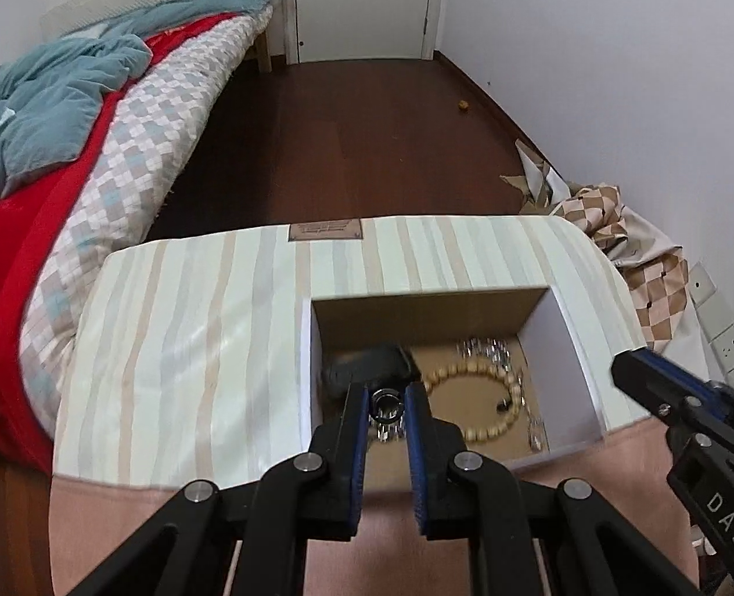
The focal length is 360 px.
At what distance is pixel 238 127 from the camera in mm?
1324

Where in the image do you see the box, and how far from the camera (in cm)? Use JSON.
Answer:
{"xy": [428, 300], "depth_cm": 23.5}

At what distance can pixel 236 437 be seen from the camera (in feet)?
0.767

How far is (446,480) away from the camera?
6.9cm

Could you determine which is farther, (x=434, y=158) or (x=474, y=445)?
(x=434, y=158)

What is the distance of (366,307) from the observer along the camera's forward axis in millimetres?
234

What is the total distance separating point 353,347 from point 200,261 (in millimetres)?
182

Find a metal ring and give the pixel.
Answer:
(385, 406)

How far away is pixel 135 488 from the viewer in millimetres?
201

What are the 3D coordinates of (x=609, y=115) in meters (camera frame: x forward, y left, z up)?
(0.747, -0.687, 0.530)

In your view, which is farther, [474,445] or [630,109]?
[630,109]

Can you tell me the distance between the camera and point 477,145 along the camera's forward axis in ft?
4.174

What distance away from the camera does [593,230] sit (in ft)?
2.018

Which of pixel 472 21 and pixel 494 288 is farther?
pixel 472 21

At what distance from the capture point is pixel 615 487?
0.678ft

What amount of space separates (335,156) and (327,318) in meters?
1.079

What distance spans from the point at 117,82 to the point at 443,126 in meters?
1.229

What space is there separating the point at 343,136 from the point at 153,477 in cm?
130.1

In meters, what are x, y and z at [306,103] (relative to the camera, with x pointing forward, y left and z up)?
(1.454, 0.289, 0.898)
